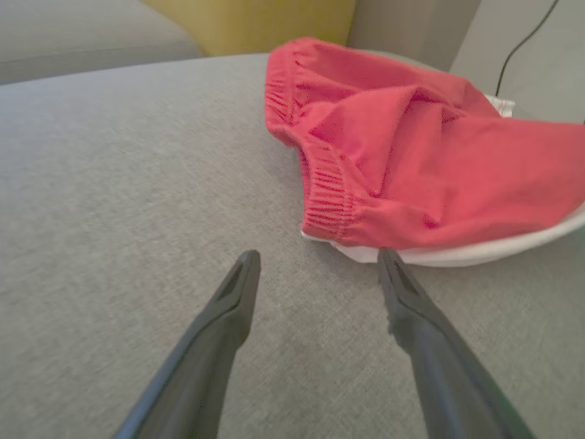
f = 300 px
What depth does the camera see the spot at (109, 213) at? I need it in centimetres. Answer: ~14.3 centimetres
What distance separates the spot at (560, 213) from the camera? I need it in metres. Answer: ~0.148 metres
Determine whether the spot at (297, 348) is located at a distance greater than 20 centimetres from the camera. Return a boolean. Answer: False
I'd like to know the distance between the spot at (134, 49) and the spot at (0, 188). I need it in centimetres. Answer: ~41.8 centimetres
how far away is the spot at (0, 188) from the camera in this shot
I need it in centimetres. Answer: ~14.7 centimetres
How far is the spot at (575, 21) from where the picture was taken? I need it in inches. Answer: ~21.0 inches
